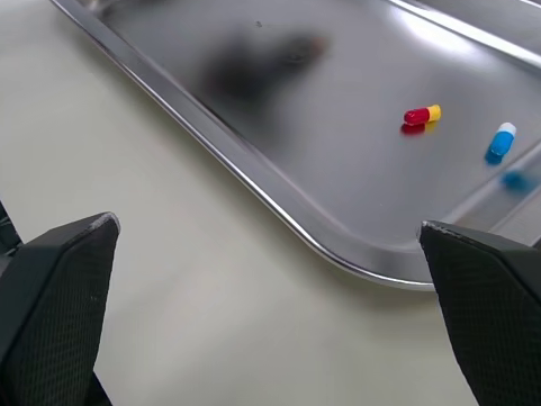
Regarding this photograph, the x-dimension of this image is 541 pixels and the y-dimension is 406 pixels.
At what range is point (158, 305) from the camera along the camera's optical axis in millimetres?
157

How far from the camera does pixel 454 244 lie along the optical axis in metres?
0.091

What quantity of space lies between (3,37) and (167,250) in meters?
0.211

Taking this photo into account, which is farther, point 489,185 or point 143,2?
point 143,2

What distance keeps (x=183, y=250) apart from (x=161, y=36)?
0.524 feet

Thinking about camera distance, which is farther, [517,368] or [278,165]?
[278,165]

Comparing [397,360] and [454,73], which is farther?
[454,73]

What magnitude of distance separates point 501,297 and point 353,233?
102 millimetres

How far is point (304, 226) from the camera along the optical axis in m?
0.147

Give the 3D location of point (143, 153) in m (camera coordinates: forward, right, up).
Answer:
(0.206, -0.061, 0.024)

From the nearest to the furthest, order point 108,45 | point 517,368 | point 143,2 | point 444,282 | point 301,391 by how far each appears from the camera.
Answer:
point 517,368 < point 444,282 < point 301,391 < point 108,45 < point 143,2

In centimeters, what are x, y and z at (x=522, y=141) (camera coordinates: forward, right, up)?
(21.4, 11.8, 2.9)

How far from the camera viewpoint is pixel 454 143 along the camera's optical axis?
0.212 meters

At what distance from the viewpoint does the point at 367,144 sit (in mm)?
211

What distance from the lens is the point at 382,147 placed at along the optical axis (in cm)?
21.0

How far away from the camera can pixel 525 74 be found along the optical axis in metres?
0.246

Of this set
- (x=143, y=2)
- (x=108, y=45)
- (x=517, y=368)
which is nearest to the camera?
(x=517, y=368)

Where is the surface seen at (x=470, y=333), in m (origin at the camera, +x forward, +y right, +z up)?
(0.085, 0.038, -0.025)

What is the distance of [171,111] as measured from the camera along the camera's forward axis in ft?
0.613

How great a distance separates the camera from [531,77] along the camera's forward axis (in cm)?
24.5

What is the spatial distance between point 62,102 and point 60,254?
0.190m

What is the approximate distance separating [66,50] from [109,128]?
3.45 inches

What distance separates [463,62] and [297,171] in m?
0.129
